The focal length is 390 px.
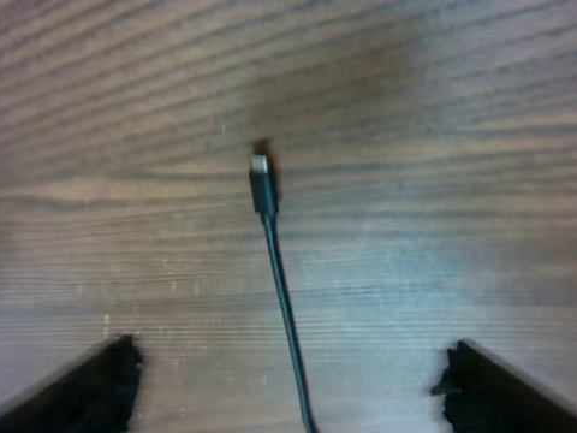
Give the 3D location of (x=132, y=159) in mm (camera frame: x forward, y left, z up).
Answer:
(182, 72, 26)

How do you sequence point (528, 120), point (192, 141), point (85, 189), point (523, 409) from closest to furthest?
point (523, 409), point (528, 120), point (192, 141), point (85, 189)

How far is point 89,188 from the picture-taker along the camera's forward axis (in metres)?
0.193

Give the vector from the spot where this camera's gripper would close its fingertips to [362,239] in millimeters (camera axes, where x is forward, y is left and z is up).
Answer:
(83, -32, 24)

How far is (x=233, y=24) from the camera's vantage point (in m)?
0.149

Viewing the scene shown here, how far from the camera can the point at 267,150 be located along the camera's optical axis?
0.553ft

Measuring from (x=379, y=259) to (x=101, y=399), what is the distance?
134 mm

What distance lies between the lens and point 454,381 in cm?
8.7

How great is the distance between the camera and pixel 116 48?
16.1cm

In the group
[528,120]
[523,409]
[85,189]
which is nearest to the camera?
[523,409]

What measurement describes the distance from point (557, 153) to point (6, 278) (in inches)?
11.33

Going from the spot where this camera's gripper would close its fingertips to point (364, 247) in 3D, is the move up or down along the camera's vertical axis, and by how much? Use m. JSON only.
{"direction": "up", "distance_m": 0.020}

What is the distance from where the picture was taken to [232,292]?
20.4 centimetres

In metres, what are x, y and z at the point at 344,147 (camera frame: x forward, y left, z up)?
(0.162, -0.023, 0.029)

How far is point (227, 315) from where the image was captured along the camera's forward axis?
21.2 cm

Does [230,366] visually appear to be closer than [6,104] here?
No

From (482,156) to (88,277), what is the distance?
0.681 feet

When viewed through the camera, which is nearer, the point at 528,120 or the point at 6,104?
the point at 528,120

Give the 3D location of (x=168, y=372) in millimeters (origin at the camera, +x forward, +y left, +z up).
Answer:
(239, 73, -95)

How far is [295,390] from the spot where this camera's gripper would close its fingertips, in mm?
149

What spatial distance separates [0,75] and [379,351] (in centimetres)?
22.4

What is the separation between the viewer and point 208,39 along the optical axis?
0.153 meters

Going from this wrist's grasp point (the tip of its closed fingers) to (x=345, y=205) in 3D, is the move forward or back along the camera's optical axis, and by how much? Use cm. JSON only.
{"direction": "forward", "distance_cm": 7.8}

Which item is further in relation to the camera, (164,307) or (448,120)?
(164,307)

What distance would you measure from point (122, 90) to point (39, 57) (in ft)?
0.126

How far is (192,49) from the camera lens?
15.6 centimetres

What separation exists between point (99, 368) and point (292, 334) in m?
0.143
